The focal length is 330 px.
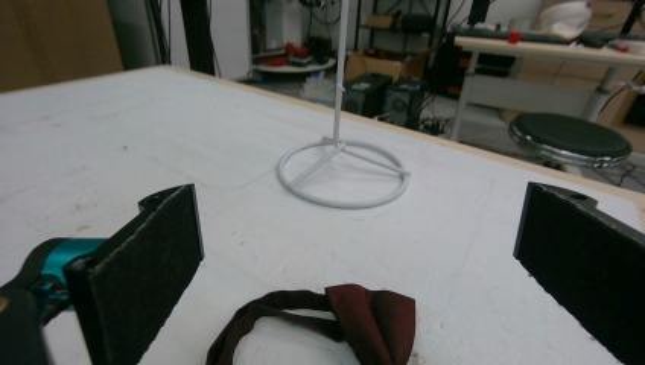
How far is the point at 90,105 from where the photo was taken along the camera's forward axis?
1.606 feet

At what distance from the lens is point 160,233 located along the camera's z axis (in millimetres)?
73

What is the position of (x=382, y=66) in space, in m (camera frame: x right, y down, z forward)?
(0.454, -0.869, 2.473)

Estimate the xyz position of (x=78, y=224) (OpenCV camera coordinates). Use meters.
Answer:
(-0.197, 0.034, 0.265)

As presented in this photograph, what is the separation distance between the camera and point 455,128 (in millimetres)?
1907

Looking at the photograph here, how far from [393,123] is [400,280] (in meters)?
1.714

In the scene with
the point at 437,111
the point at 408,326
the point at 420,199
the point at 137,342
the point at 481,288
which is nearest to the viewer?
the point at 137,342

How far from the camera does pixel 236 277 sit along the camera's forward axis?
0.227 metres

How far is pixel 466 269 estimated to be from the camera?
0.241 meters

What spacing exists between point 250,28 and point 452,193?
2.811m

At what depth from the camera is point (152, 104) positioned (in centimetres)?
50.4

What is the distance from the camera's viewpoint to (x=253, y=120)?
460 mm

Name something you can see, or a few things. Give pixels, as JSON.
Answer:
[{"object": "dark red bow tie", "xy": [335, 318]}]

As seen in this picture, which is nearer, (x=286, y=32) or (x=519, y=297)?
(x=519, y=297)

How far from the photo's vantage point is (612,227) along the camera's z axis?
6.6 centimetres

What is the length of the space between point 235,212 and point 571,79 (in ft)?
7.670

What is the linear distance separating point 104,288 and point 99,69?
216.5 centimetres
